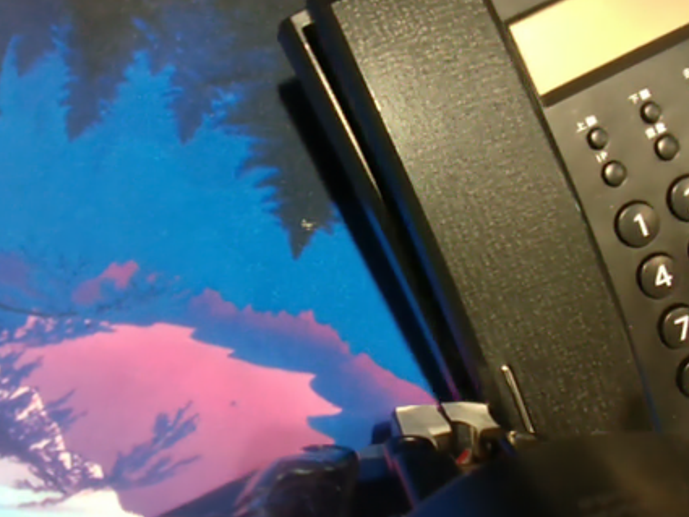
- For point x=569, y=132 and point x=107, y=182, which is farther from the camera?
- Point x=107, y=182
- For point x=83, y=188 and point x=508, y=281, which is farther from the camera?
- Point x=83, y=188
- For point x=187, y=122 and point x=519, y=44, which is farther from the camera?
- Point x=187, y=122
- what is distance of point x=235, y=222 to the camera
- 10.3 in
